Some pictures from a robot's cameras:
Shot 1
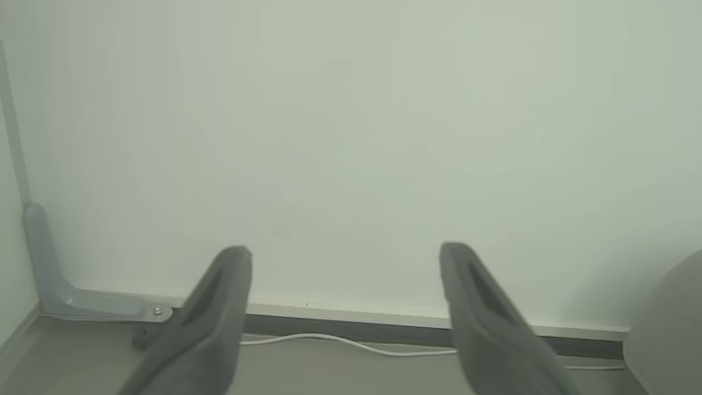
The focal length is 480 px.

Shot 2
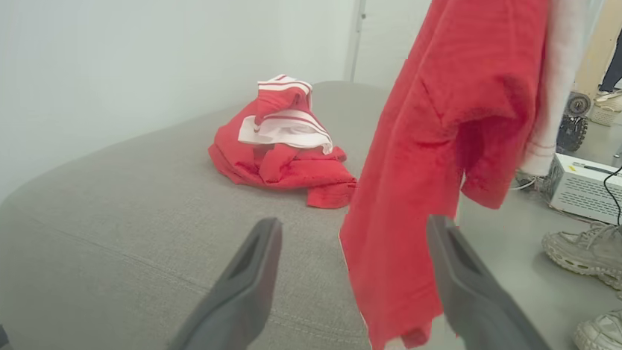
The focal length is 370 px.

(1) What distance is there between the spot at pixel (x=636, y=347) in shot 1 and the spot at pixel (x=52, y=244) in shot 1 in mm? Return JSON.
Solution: {"answer_mm": 928}
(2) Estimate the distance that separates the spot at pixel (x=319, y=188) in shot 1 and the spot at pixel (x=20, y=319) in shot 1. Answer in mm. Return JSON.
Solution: {"answer_mm": 502}
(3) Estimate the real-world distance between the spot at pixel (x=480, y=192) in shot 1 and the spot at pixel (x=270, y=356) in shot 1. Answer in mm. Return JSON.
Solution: {"answer_mm": 452}
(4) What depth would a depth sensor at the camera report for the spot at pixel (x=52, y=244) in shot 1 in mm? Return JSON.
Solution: {"answer_mm": 734}
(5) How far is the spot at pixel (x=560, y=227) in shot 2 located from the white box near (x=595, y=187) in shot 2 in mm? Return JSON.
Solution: {"answer_mm": 186}
